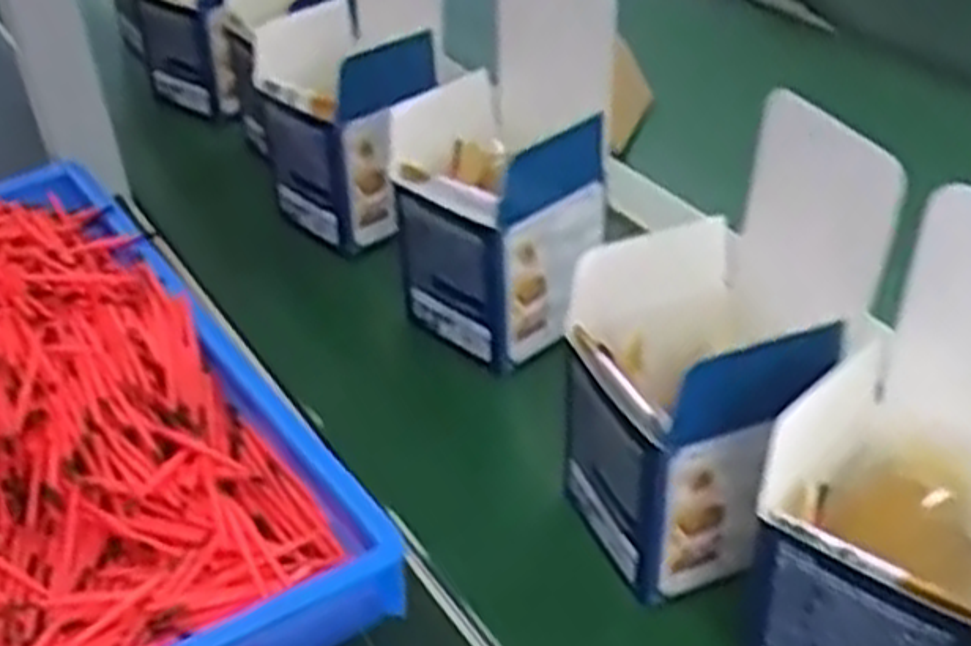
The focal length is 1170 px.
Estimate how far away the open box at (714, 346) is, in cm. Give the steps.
Edge pixels: (834, 116), (616, 570)
Real size ≈ 20.8 cm
Size in pixels = √((834 − 616)² + (570 − 116)²) = 504 px
Depth = focal length × real size / size in pixels = 1170 × 20.8 / 504 = 48.3 cm
